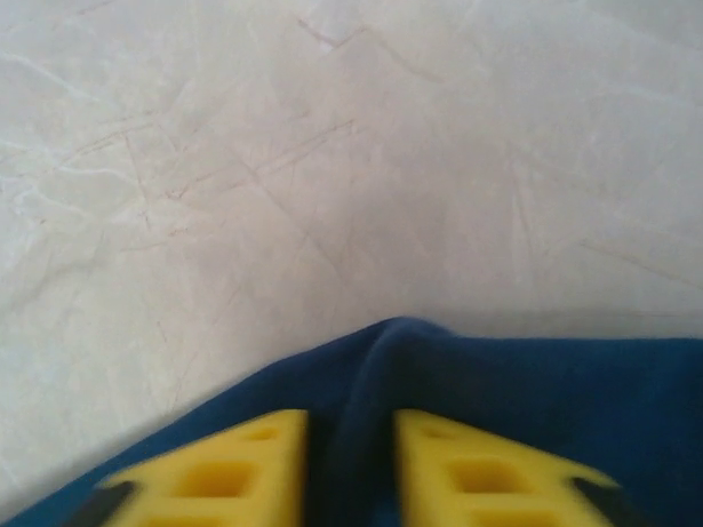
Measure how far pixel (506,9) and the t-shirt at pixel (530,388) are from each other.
About 2.9 inches apart.
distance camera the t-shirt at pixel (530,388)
The t-shirt at pixel (530,388) sits about 3.3 inches away.
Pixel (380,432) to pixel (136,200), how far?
Around 2.7 inches.
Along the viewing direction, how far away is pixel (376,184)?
3.6 inches or so.
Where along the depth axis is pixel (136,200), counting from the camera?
Somewhere near 3.7 inches.
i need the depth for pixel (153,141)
Close to 3.7 inches.
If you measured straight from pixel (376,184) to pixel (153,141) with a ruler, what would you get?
Roughly 1.9 inches.
